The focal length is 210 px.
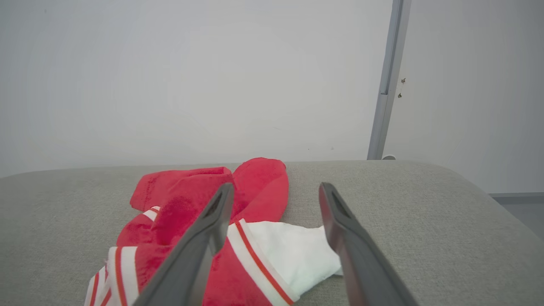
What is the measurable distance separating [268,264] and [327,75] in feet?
1.499

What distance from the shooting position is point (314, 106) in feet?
1.750

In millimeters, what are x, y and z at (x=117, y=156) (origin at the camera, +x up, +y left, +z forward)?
(-11, 458, 616)

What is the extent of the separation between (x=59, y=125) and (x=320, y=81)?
0.741 m

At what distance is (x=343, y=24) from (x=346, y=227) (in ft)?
1.659

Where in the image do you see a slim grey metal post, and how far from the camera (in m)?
(386, 85), 0.552 m

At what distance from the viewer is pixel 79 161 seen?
2.071 ft

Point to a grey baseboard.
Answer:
[516,198]

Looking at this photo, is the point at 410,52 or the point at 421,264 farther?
the point at 410,52

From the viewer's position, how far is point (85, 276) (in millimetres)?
221

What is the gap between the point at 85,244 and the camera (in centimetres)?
25.9

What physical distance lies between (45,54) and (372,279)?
31.41 inches

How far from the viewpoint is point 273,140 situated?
57.6cm

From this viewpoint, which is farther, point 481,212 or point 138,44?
point 138,44

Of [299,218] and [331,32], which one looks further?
[331,32]

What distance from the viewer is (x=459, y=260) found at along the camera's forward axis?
21.2 centimetres

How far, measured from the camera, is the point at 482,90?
540 millimetres

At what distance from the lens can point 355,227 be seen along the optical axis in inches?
3.10

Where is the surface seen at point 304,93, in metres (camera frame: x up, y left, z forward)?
(0.147, -0.085, 0.521)
